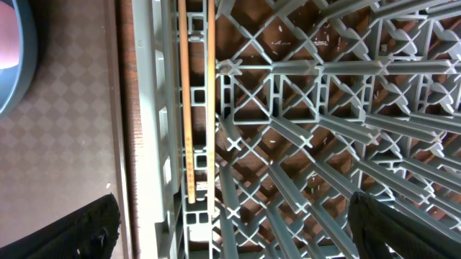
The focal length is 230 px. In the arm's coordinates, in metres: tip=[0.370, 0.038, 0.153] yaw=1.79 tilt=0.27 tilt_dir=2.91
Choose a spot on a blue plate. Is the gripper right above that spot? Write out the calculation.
Blue plate: pixel (16, 75)
Where the gripper would land: (212, 138)
Gap right in the image ≈ -0.149 m
Gap up in the image ≈ 0.057 m
Image right, in the arm's axes = (cos(yaw), sin(yaw)) = (cos(1.79), sin(1.79)) = (-0.217, 0.976)
Image up, in the arm's axes = (-sin(yaw), cos(yaw)) = (-0.976, -0.217)
Move = gap right · image right + gap up · image up = -0.149 · (-0.217, 0.976) + 0.057 · (-0.976, -0.217) = (-0.023, -0.158) m
New position = tip + move = (0.370, 0.038) + (-0.023, -0.158) = (0.347, -0.120) m
Length of the move = √((-0.023)² + (-0.158)²) = 0.160 m
Lined up (within 0.02 m)? 0.160 ≥ 0.02, so no
